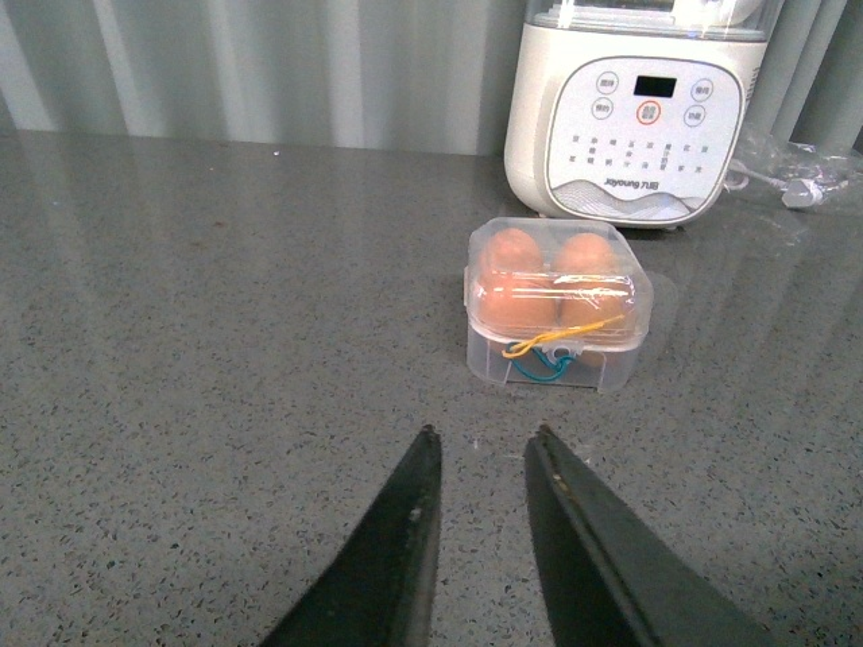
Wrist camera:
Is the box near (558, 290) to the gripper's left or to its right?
Right
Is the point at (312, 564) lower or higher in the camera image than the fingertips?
Lower
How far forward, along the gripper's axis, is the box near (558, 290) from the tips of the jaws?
Approximately 7.1 in
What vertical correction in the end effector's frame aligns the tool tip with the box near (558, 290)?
2.1 in down
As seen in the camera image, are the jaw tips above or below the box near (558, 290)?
Below
